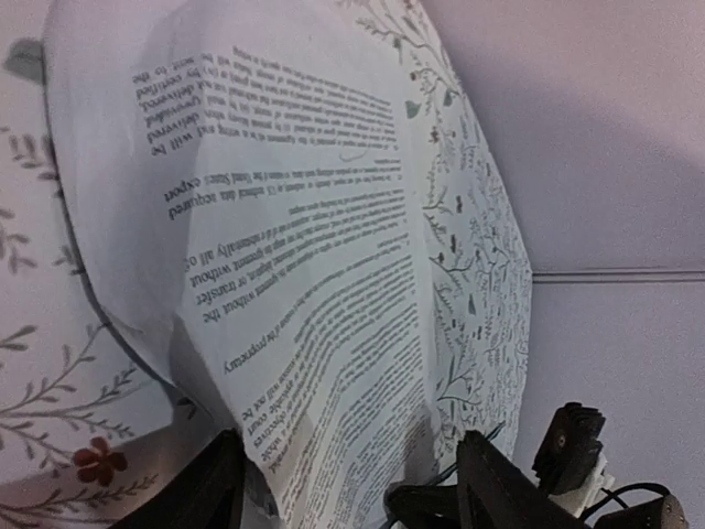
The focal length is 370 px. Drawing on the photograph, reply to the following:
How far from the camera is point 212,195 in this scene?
0.106 meters

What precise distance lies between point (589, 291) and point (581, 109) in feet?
2.005

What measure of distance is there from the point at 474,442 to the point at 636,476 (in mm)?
893

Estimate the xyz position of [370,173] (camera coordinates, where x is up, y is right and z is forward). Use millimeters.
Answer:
(43, 11, 186)

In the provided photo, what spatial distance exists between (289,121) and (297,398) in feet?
0.340

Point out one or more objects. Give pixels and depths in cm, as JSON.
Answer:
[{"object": "bulged sheet", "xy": [308, 243], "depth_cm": 14.4}]

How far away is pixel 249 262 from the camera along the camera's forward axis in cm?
11.6

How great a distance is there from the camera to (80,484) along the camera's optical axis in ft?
0.215

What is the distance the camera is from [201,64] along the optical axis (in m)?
0.100

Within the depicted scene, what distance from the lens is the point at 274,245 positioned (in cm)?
12.8

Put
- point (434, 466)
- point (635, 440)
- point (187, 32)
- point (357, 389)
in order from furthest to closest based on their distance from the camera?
point (635, 440), point (434, 466), point (357, 389), point (187, 32)

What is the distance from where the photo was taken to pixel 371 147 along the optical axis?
0.616 ft

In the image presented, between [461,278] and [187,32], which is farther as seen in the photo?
[461,278]

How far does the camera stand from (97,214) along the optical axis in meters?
0.077

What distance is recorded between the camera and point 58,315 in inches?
2.67

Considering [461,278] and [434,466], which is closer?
[434,466]

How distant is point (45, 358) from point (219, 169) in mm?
73

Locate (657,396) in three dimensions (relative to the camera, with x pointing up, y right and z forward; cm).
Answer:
(-31.2, 69.8, 61.3)
